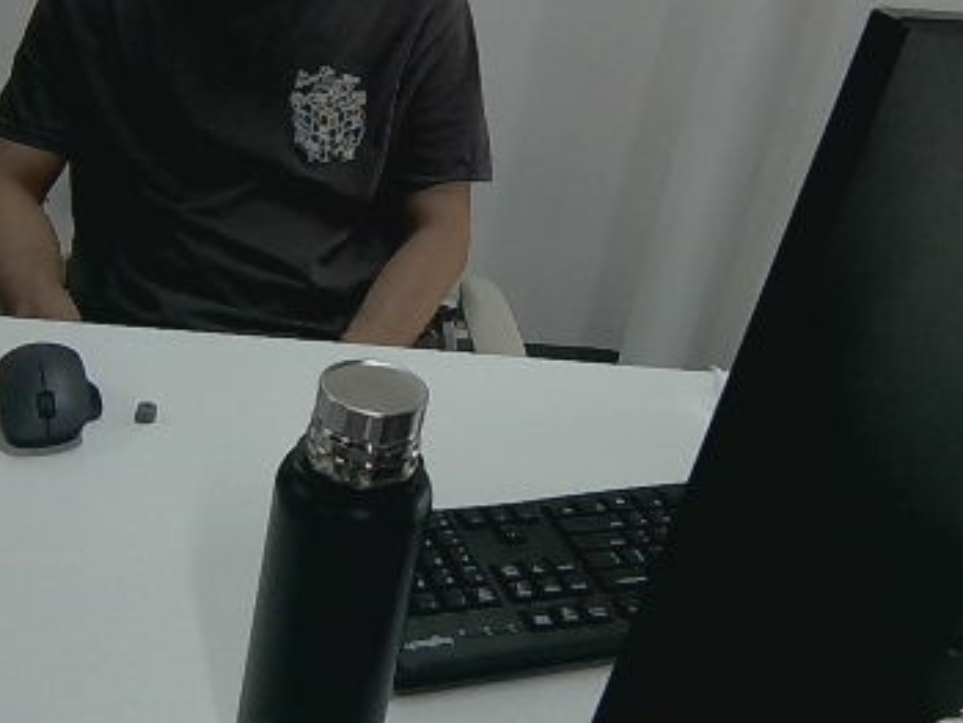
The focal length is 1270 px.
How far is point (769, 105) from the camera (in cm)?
204.6
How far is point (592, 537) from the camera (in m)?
0.840
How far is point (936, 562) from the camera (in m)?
0.472
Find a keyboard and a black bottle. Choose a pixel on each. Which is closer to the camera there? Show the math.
Keyboard: at (524, 589), depth ≈ 77.4 cm
Black bottle: at (353, 487), depth ≈ 54.3 cm
Depths: 54.3 < 77.4
Closer to the camera: black bottle
